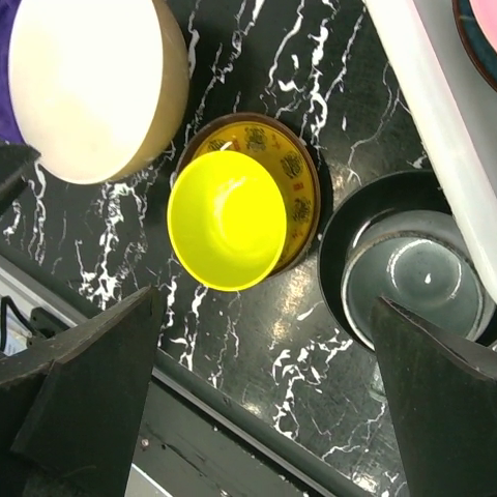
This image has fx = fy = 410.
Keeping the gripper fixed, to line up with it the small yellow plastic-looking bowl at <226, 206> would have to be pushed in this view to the right.
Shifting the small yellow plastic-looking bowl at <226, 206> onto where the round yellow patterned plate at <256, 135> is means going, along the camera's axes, 2.8 cm right, 6.1 cm up and 1.5 cm back.
